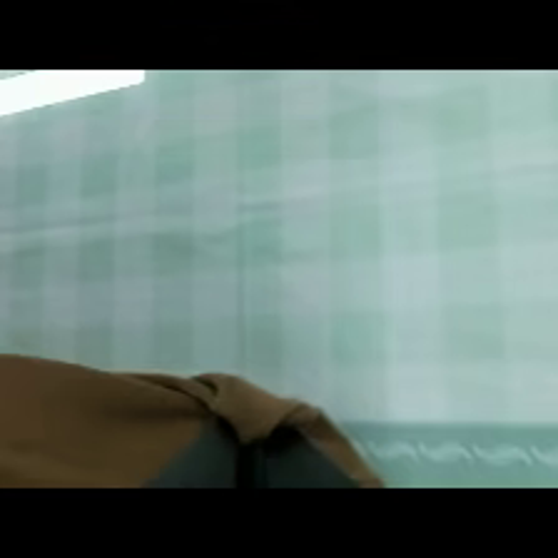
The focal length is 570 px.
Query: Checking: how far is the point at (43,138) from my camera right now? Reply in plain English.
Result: Roughly 570 mm from the viewpoint.
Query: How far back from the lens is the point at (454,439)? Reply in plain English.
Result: Depth: 391 mm.
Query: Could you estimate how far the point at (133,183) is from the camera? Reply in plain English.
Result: 526 mm from the camera.
